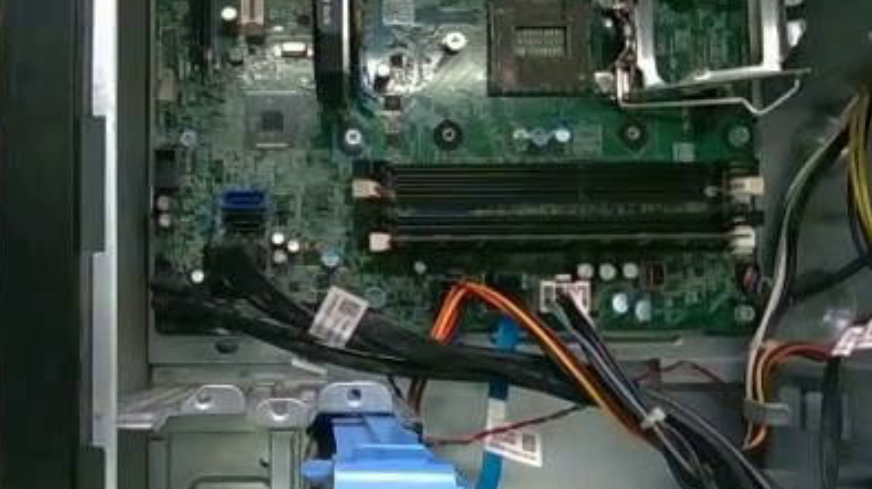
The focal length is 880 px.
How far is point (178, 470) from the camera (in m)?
0.37
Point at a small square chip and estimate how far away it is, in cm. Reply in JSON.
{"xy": [541, 36], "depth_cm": 35.8}
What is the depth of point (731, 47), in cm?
35.7
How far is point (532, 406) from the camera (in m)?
0.31
